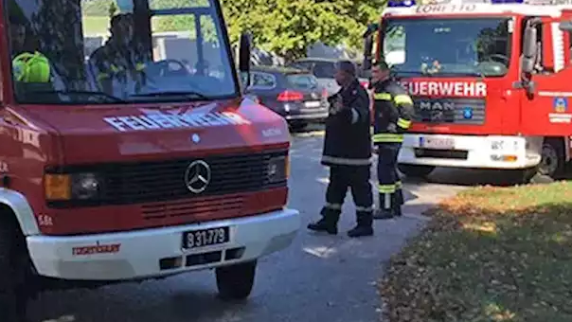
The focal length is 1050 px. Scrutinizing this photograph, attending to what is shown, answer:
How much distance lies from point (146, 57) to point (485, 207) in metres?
6.27

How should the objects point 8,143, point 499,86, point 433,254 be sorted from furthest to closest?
point 499,86 → point 433,254 → point 8,143

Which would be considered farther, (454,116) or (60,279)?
(454,116)

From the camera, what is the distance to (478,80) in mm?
13848

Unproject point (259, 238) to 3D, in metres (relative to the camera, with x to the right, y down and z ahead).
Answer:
(-0.17, 0.51, 7.02)

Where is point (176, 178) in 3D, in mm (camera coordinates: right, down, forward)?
(-687, 109, 6580)

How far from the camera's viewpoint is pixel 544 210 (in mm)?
11854

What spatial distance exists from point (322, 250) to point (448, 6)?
228 inches

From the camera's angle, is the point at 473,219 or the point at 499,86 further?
the point at 499,86

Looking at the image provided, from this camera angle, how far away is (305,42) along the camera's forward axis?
113 feet

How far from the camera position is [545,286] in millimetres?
7945

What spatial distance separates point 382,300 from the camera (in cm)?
785

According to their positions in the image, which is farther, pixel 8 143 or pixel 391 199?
pixel 391 199

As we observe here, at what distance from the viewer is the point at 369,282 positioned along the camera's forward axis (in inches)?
333

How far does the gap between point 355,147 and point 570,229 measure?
2.28m

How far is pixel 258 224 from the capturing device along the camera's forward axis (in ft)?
23.0

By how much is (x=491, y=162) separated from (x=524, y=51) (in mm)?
1504

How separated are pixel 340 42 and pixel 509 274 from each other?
27.3 metres

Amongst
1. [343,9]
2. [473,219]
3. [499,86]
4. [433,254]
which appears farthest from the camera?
[343,9]

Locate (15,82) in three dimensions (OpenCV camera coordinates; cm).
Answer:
(-169, -49, 649)

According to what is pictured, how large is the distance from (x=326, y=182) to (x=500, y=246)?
18.0 ft

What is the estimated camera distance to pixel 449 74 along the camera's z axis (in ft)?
46.3

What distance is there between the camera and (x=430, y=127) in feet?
46.6
